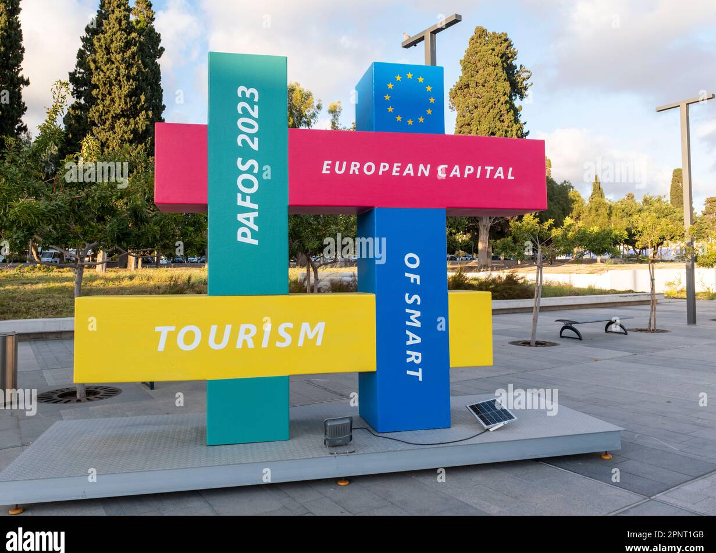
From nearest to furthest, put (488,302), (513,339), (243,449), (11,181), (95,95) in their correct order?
(243,449), (488,302), (11,181), (513,339), (95,95)

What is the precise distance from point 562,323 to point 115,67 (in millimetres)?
25831

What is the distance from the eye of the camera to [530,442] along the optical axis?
17.7ft

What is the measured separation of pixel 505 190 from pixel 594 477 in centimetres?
316

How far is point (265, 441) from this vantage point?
17.6 ft

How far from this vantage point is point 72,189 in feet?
28.7

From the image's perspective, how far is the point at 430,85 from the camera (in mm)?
5940

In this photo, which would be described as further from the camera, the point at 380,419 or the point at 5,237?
the point at 5,237

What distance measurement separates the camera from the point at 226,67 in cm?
524

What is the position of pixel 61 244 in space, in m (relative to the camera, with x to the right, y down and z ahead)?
(-4.84, -0.52, 8.53)

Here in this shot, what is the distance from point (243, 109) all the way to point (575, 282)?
91.5 ft

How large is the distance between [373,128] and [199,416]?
4.02 metres

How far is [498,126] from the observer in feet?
125

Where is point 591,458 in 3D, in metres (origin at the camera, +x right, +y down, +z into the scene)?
(2.52, 1.96, 5.68)

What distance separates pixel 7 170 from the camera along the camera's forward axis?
8075 millimetres

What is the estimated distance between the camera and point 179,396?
8.56 m

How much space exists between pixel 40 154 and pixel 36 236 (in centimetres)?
141

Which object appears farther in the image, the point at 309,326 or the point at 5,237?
the point at 5,237

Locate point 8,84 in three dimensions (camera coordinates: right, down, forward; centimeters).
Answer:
(-1741, -958, 2604)

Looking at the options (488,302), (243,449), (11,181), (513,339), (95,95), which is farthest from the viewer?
(95,95)

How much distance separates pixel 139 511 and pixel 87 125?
29.1 metres

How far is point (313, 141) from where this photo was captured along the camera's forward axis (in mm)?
5511

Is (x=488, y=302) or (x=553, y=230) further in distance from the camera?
(x=553, y=230)
